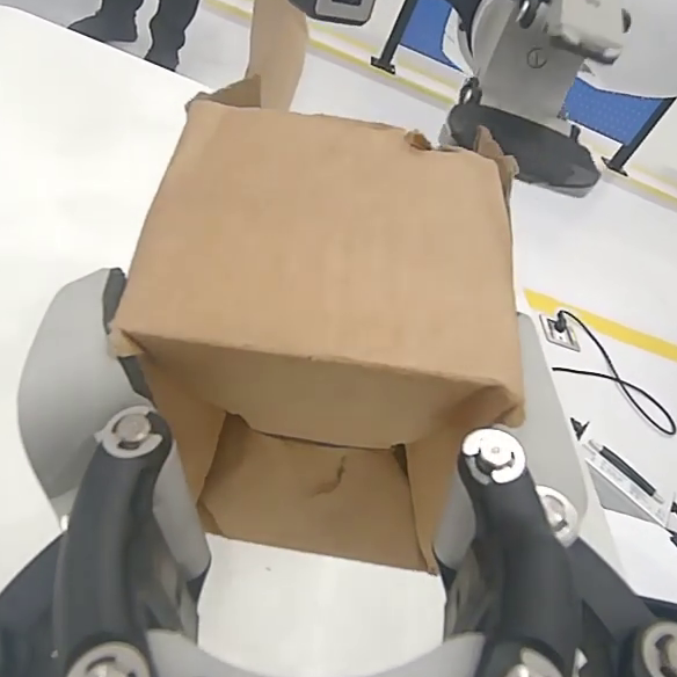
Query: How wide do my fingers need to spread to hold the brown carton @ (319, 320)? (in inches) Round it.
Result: 3 inches.
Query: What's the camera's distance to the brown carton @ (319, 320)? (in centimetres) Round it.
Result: 11 centimetres.
